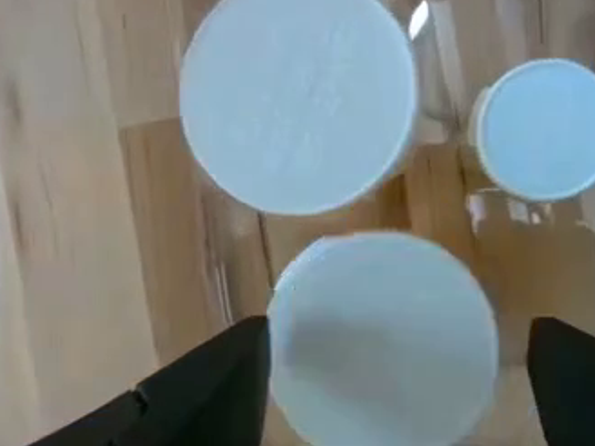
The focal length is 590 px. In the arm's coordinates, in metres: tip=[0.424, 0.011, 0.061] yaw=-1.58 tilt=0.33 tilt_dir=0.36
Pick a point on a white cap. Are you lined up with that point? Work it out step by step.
White cap: pixel (300, 75)
Spot straight below the gripper: (411, 346)
Gap right in the image ≈ -0.018 m
Gap up in the image ≈ 0.049 m
Image right, in the arm's axes = (cos(yaw), sin(yaw)) = (cos(-1.58), sin(-1.58)) = (-0.009, -1.000)
Image up, in the arm's axes = (-sin(yaw), cos(yaw)) = (1.000, -0.009)
Move = gap right × image right + gap up × image up = -0.018 × (-0.009, -1.000) + 0.049 × (1.000, -0.009) = (0.049, 0.018) m
Goal = tip + move = (0.424, 0.011) + (0.049, 0.018) = (0.473, 0.029) m
Distance to move = √(0.049² + 0.018²) = 0.052 m
Lined up (within 0.02 m)? 0.052 ≥ 0.02, so no
